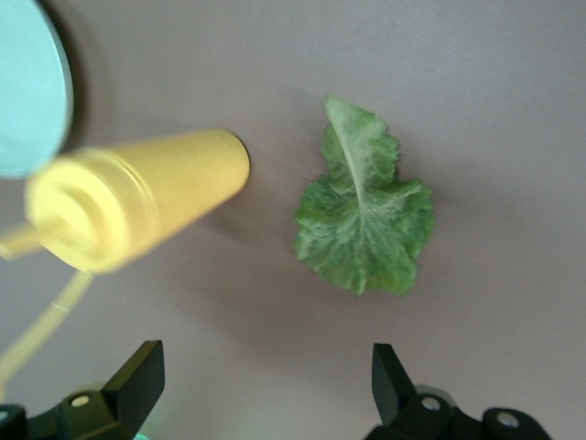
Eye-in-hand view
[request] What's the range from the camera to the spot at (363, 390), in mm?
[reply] 375mm
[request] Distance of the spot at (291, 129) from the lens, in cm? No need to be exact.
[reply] 30cm
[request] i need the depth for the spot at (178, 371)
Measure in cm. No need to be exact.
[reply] 44cm
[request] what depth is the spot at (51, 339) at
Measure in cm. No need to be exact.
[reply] 49cm
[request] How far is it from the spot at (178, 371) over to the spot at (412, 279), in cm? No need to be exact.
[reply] 32cm
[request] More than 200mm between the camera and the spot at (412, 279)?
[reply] yes
